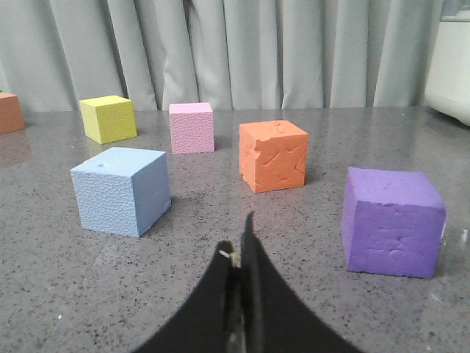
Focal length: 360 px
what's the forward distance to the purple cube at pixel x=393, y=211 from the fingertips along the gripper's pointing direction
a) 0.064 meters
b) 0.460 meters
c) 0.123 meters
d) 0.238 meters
c)
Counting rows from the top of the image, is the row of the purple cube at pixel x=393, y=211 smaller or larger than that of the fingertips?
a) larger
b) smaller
b)
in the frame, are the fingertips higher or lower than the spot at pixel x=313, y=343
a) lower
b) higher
b)
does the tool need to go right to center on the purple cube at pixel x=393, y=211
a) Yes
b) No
a)
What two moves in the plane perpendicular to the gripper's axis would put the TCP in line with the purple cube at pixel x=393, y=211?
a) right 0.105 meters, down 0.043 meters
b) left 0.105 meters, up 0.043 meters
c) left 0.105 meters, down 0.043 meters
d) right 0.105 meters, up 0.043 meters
a)
